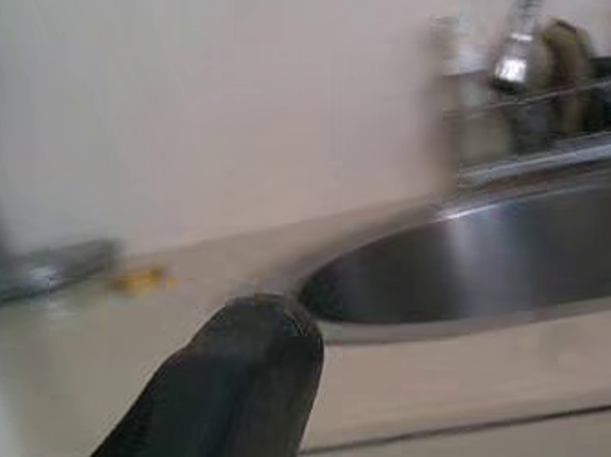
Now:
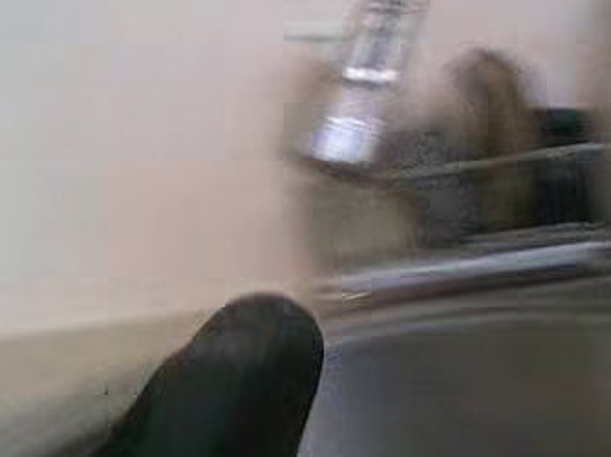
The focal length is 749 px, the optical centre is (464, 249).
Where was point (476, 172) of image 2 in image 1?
[557, 99]
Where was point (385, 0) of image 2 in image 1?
[524, 2]
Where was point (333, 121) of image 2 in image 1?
[507, 68]
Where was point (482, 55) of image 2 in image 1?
[559, 24]
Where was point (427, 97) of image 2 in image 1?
hidden
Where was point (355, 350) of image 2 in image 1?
[480, 217]
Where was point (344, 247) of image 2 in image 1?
[468, 154]
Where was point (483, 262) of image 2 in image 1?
[561, 157]
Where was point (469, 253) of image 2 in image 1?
[551, 152]
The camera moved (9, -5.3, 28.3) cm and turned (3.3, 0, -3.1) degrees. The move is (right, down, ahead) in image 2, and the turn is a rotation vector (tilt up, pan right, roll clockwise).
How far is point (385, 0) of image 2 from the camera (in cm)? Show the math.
Match in image 1: (524, 2)
Lens distortion: small
Corrected for the turn = (524, 2) rotated by (-3.3, 0, 3.1) degrees = (535, 52)
Shift in x = 535 − 385 = 150 px
Pixels from centre = 535 − 464 = 71 px
Depth = (focal length × move right − pixels from centre × move ahead) / shift = (749 × 9 − 71 × 28.3) / 150 = (6741 − 2009.3) / 150 = 4731.7 / 150 = 31.5 cm
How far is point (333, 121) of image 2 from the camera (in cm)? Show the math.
Match in image 1: (507, 68)
Lens distortion: small
Corrected for the turn = (507, 68) rotated by (-3.3, 0, 3.1) degrees = (515, 116)
Shift in x = 515 − 333 = 182 px
Pixels from centre = 515 − 464 = 51 px
Depth = (focal length × move right − pixels from centre × move ahead) / shift = (749 × 9 − 51 × 28.3) / 182 = (6741 − 1443.3) / 182 = 5297.7 / 182 = 29.1 cm
